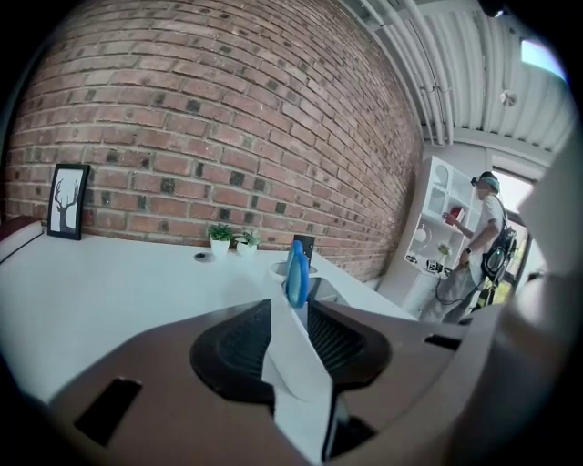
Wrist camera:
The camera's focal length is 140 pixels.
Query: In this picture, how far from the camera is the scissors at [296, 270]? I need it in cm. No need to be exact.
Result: 13 centimetres
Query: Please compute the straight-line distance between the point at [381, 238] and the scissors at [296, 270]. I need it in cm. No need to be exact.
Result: 142 centimetres
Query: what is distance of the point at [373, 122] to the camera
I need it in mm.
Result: 656 millimetres
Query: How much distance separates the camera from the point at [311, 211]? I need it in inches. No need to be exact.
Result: 24 inches
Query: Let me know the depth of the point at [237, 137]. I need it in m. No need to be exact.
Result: 0.35 metres
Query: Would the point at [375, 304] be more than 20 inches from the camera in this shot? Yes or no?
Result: no
